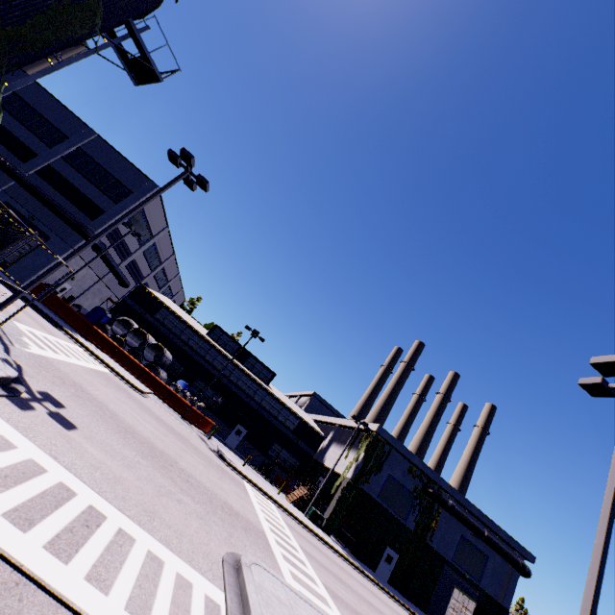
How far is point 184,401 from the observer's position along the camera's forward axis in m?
27.6

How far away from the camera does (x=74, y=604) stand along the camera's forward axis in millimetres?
3744

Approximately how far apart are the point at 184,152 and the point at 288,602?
1648 cm

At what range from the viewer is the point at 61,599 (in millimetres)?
3695

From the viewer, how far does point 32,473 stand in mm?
5395

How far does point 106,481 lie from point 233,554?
13.5 ft

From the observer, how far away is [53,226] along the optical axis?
27875mm

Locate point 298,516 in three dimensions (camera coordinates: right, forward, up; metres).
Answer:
(-0.72, 24.17, -16.43)

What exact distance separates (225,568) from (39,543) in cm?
475

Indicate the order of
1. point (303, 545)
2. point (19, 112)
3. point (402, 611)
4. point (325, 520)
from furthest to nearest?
point (19, 112)
point (325, 520)
point (402, 611)
point (303, 545)

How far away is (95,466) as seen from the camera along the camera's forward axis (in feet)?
24.2

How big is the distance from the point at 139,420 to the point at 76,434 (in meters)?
7.56

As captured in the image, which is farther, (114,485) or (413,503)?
(413,503)

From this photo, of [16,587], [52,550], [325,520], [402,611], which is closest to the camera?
[16,587]

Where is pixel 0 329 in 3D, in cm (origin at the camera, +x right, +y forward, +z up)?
(-1114, 1116, -78)

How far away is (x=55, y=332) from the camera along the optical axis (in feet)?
64.3

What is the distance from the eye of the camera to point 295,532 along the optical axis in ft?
61.7

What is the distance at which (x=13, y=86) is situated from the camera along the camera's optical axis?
10375 millimetres

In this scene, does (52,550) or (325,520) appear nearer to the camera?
(52,550)

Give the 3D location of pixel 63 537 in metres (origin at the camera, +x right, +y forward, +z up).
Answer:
(-3.64, 4.59, -3.44)

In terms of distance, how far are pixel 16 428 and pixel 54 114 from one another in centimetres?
3788

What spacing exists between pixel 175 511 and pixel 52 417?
4.11 meters
